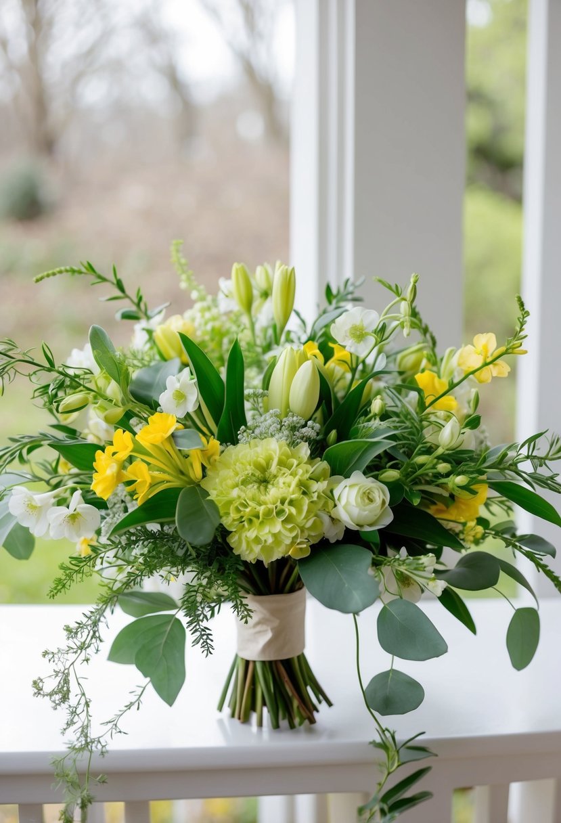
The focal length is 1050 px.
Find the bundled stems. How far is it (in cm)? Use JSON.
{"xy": [272, 675], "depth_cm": 90.8}
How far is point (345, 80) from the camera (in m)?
1.18
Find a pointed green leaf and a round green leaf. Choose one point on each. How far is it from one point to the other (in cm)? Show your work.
Pointed green leaf: pixel (233, 397), depth ≈ 83.0 cm
Round green leaf: pixel (340, 577), depth ≈ 77.0 cm
Gap in the image plane ≈ 15.6 cm
Depth gap = 83.0 − 77.0 = 6.0 cm
Distance = √(gap in the image plane² + depth gap²) = √(15.6² + 6.0²) = 16.7 cm
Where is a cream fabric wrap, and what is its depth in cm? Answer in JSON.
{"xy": [273, 627], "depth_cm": 87.8}
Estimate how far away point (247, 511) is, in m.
0.78
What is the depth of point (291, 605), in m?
0.89
